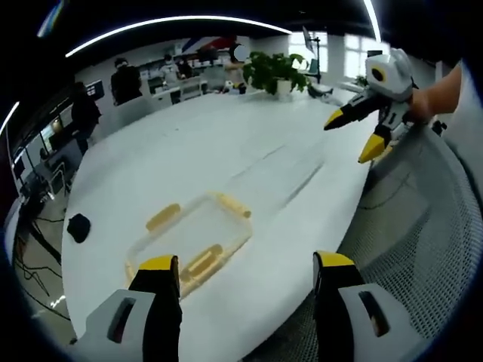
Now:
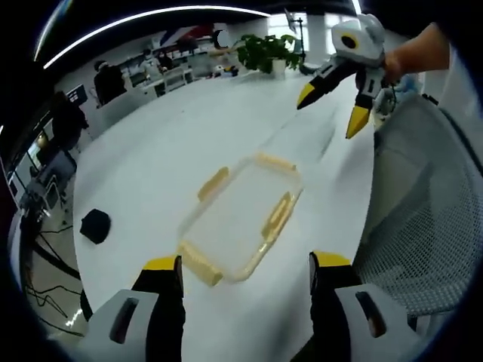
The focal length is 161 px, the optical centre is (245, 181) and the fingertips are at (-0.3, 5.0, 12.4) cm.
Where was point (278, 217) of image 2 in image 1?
[199, 267]
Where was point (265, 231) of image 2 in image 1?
[182, 276]
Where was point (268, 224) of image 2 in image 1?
[185, 271]
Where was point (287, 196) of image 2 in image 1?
[216, 248]
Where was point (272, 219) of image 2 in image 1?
[191, 268]
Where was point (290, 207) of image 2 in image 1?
[221, 257]
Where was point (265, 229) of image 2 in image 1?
[182, 275]
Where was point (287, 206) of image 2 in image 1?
[214, 257]
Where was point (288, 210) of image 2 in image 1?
[218, 259]
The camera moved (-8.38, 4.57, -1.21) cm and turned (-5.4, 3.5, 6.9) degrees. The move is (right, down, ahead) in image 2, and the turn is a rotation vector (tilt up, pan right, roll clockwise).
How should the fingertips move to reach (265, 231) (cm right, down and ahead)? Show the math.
Same point in image 1: (182, 276)
Lens distortion: too large to triangulate
Depth ≈ 16.0 cm
Right of the camera = (x - centre x) · depth / focal length = (265 - 245) · 16.0 / 161 = 2.0 cm
Down from the camera = (y - centre y) · depth / focal length = (231 - 181) · 16.0 / 161 = 5.0 cm
Offset = (right, down, depth) - fingertips = (2.0, 5.0, 16.0) - (-0.3, 5.0, 12.4) = (2.3, 0.0, 3.6) cm
Between the fingers? no
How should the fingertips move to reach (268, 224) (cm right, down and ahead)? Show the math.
Same point in image 1: (185, 271)
Lens distortion: too large to triangulate
Depth ≈ 15.9 cm
Right of the camera ≈ 2.3 cm
Down from the camera ≈ 4.4 cm
Offset = (right, down, depth) - fingertips = (2.3, 4.4, 15.9) - (-0.3, 5.0, 12.4) = (2.6, -0.6, 3.5) cm
Between the fingers? no
